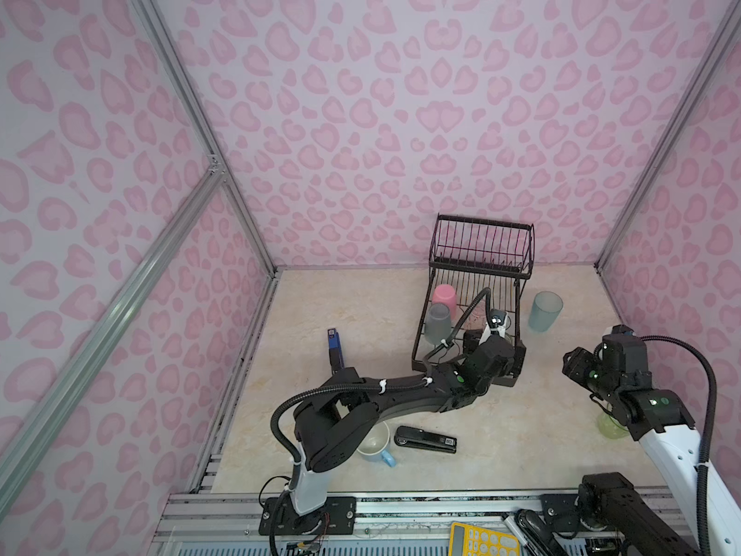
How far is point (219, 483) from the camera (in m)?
0.79
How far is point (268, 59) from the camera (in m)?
0.79
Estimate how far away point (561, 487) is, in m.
0.80
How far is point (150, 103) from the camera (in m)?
0.73
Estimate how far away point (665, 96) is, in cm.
84.4
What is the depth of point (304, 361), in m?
1.00
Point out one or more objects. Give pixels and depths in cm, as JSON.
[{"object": "opaque pink plastic cup", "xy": [445, 293], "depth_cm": 98.9}, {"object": "yellow calculator", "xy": [461, 535], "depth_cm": 70.9}, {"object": "black tool front rail", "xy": [537, 535], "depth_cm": 67.9}, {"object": "black stapler", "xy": [405, 435], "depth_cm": 80.6}]
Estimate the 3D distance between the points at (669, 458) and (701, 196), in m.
0.69
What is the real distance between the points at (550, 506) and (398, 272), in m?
0.79
